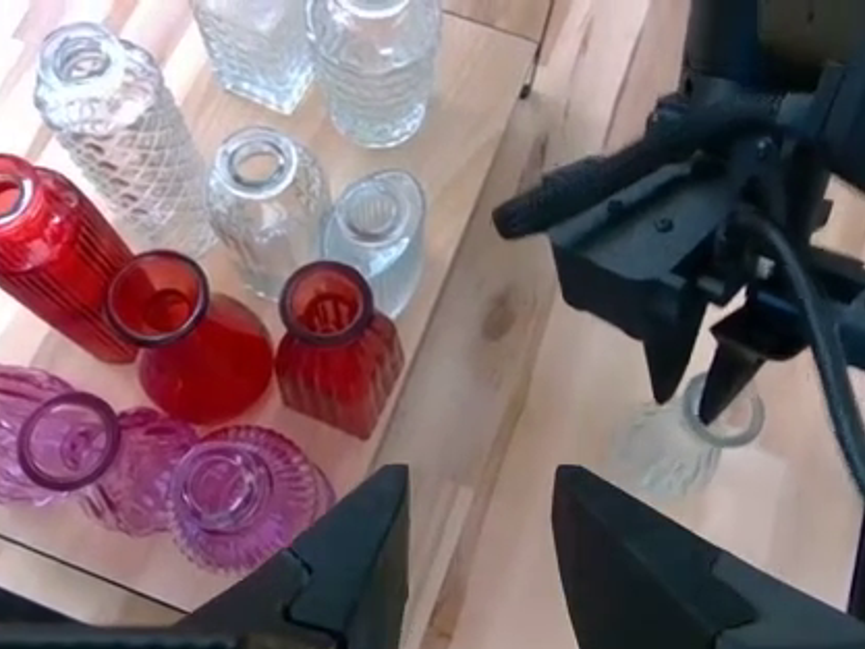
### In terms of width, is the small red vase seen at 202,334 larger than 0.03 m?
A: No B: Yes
B

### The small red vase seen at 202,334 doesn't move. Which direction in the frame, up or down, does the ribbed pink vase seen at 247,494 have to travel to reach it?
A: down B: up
B

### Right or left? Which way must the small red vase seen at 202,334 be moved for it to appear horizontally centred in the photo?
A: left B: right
B

